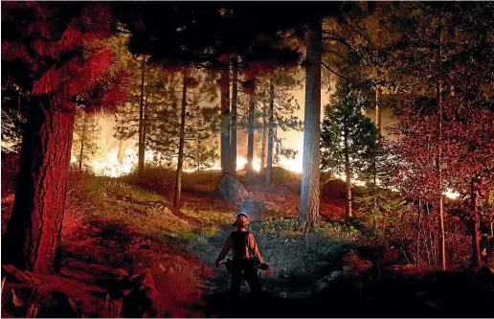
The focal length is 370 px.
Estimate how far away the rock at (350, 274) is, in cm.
768.0
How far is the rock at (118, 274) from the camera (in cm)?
628.5
